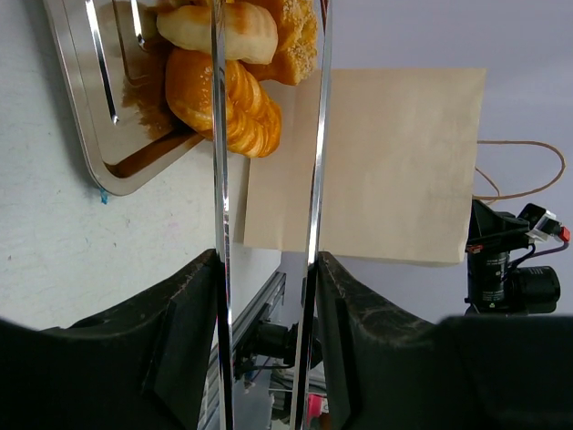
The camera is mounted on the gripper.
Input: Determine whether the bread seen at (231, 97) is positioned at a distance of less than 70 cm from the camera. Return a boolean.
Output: true
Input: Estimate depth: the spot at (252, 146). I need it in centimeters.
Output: The spot at (252, 146) sits about 37.5 cm away.
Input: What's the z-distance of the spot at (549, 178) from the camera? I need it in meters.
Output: Roughly 0.838 m.
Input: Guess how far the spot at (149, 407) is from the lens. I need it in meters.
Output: Somewhere near 0.073 m.
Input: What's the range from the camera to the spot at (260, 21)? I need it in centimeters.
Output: It's about 27.8 cm away.
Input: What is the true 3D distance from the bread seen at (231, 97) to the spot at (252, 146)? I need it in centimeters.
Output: Approximately 5.6 cm.
